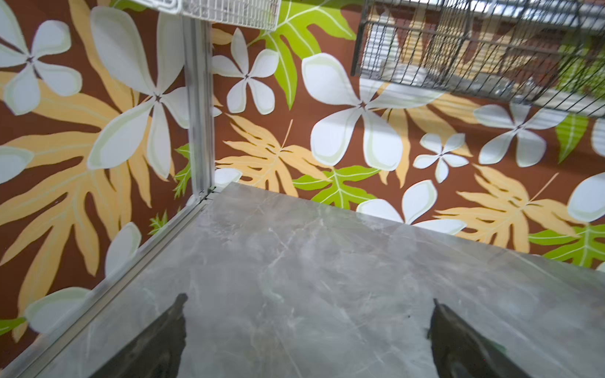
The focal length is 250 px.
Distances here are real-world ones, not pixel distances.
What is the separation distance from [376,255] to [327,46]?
1.174ft

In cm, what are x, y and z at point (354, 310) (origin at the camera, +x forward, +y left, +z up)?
(35.3, -7.4, -15.8)

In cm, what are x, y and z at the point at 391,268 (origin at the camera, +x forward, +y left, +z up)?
(42.7, -15.2, -12.7)

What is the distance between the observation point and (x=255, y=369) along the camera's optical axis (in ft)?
0.908

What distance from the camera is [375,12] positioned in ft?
1.260

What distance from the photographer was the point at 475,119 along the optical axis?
436 mm

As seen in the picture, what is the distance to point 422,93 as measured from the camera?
0.436 metres

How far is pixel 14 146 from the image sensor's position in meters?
0.243

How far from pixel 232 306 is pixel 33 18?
0.350m

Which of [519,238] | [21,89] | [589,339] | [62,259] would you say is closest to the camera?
[21,89]

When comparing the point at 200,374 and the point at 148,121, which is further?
the point at 148,121

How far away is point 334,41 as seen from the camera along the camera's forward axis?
42.4 cm

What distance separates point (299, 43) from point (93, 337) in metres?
0.480

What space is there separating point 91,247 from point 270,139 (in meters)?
0.336

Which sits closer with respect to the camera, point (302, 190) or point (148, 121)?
point (148, 121)

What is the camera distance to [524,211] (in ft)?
1.602

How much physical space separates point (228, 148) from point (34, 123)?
325 mm

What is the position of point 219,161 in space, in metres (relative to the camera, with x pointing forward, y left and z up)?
(0.580, 0.193, 0.061)

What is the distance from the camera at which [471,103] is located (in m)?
0.427

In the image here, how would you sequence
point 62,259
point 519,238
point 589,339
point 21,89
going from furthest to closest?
point 519,238 → point 589,339 → point 62,259 → point 21,89

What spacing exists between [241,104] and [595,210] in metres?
0.712

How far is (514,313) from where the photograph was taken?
1.253 ft

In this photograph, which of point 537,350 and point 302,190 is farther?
point 302,190
